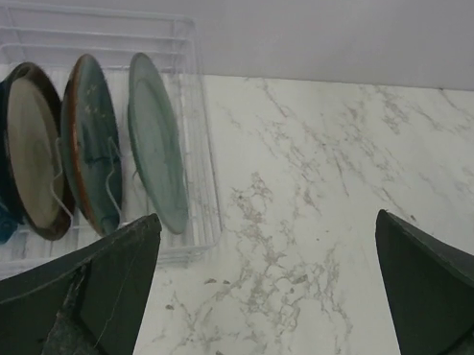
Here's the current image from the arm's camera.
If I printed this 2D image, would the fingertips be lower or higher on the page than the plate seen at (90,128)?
Lower.
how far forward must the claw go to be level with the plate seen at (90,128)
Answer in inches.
10.2 in.
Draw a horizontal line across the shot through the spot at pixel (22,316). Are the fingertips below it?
No.
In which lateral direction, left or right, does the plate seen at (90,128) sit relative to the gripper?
Left.
